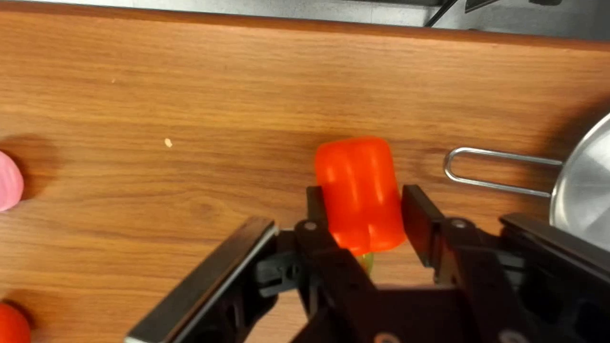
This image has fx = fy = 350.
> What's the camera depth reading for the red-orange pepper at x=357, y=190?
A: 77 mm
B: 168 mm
B: 168 mm
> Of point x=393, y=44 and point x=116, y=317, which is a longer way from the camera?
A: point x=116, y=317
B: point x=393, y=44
A: point x=116, y=317
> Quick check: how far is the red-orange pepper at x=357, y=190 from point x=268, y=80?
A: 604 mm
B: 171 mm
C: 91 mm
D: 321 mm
C: 91 mm
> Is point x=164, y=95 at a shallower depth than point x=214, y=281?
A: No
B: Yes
A: No
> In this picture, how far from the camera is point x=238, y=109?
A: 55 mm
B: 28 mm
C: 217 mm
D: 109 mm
C: 217 mm
